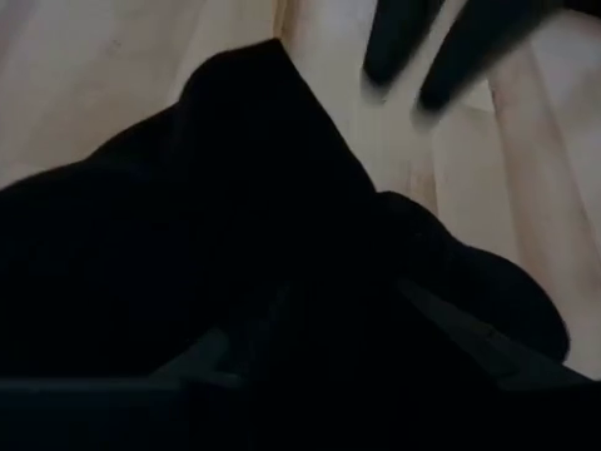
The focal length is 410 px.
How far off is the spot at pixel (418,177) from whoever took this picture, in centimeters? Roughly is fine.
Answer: 20 cm
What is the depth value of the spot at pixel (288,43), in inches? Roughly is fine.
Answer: 9 in
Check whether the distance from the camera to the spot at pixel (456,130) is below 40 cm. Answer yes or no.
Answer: Yes
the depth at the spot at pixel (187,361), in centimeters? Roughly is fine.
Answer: 6 cm
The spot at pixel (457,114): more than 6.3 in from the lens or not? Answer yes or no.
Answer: Yes
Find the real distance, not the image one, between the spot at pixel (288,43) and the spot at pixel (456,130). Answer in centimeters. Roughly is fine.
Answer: 11 cm
